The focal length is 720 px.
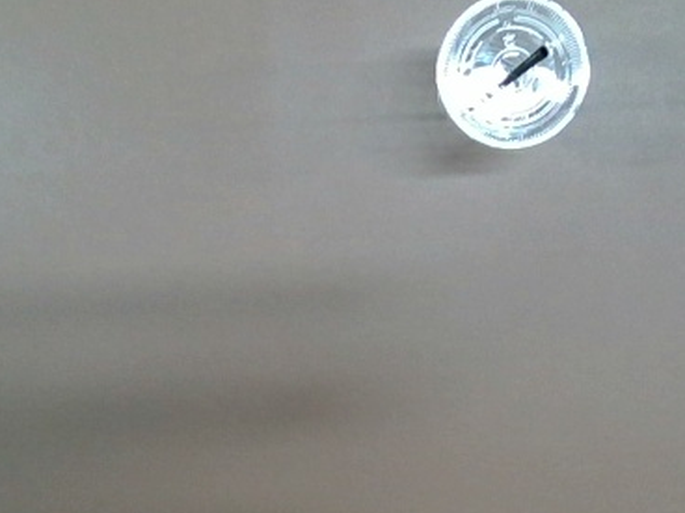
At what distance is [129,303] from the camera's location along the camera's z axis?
0.650 meters

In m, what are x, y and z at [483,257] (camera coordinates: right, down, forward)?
(0.121, 0.001, 0.615)

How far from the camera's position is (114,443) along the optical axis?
2.189 feet

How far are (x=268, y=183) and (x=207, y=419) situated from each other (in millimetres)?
221

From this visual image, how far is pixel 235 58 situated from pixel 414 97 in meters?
0.151

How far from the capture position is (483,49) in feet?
1.568

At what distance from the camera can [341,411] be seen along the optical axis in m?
0.643

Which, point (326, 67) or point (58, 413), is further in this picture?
point (58, 413)

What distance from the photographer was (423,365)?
631 millimetres

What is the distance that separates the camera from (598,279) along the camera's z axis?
0.608m

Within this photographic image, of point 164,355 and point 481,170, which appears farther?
point 164,355

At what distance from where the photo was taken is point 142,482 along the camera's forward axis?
669 millimetres

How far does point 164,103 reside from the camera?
0.627m

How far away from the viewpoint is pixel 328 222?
62.5 cm

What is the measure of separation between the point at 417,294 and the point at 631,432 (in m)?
0.230

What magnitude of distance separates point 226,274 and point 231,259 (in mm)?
14

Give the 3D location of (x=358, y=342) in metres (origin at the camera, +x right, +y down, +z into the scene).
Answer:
(0.014, 0.077, 0.634)

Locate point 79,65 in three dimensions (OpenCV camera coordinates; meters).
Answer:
(-0.219, -0.158, 0.630)

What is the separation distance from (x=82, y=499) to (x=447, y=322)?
38.3 centimetres

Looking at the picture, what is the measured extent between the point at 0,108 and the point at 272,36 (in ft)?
0.792
